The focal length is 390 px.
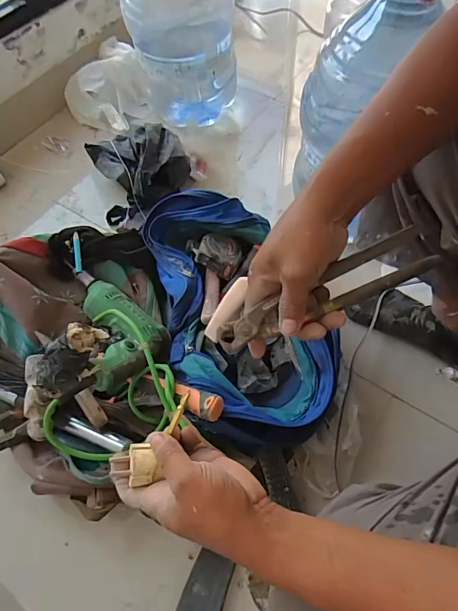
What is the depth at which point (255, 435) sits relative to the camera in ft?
1.767

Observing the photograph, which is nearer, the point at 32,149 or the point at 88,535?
the point at 88,535

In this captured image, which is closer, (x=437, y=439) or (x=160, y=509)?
(x=160, y=509)

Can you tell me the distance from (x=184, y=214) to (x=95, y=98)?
22.05 inches

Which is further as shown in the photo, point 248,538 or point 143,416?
point 143,416

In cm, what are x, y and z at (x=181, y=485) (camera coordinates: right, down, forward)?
(-3.7, 14.0, 30.2)

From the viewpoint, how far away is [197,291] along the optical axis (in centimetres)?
65.5

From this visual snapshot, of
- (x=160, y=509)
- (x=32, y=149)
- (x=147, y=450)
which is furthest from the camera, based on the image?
(x=32, y=149)

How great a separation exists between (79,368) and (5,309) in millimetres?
241

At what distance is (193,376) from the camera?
572mm

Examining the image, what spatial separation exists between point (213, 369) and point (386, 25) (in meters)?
0.544

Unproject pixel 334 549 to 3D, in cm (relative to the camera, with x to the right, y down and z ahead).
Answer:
(7.7, 17.8, 28.4)

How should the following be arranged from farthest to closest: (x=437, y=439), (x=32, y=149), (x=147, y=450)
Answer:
(x=32, y=149), (x=437, y=439), (x=147, y=450)

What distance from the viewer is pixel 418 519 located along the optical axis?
1.168 feet

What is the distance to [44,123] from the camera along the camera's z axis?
3.371ft

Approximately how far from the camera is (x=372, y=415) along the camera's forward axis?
2.183 feet

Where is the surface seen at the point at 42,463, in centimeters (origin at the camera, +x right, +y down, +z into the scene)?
(-28.0, 23.7, 58.5)

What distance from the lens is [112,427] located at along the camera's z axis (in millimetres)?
571

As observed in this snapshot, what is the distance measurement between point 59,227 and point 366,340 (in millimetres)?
719

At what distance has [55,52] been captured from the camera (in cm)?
100.3

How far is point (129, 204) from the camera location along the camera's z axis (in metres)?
0.880

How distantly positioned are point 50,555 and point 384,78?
0.878 metres

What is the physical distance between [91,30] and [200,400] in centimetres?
108.5
